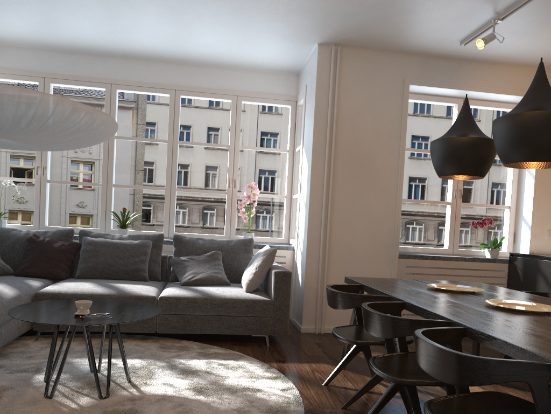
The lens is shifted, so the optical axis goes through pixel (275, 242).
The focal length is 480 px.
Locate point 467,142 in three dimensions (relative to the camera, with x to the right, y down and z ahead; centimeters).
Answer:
(117, -61, 290)

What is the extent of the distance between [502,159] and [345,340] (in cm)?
130

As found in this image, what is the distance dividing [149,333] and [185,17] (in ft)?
9.17

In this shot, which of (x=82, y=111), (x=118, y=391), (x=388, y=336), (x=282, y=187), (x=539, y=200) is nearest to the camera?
(x=388, y=336)

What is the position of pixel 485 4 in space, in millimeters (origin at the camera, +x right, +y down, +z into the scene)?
(1591, -1801, 3604)

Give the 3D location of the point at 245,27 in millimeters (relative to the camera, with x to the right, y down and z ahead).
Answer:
(-269, -1931, 4280)

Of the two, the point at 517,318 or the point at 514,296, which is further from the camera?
the point at 514,296

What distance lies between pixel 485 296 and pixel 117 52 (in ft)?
14.5

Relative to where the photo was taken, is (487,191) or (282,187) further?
(282,187)

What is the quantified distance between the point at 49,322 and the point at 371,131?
3413 mm

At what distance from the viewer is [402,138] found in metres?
4.71

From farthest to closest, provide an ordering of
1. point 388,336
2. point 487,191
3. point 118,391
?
point 487,191, point 118,391, point 388,336

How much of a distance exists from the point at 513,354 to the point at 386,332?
0.57 m

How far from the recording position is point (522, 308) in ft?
8.03

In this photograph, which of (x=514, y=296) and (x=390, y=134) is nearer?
(x=514, y=296)

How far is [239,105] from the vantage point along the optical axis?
541 cm

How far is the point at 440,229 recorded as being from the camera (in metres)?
50.0

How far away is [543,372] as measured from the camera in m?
1.43

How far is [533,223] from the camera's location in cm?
496

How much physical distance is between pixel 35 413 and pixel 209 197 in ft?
188

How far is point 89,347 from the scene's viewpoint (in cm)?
268

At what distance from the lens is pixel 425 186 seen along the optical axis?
50423mm

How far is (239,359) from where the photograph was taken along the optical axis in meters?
3.60
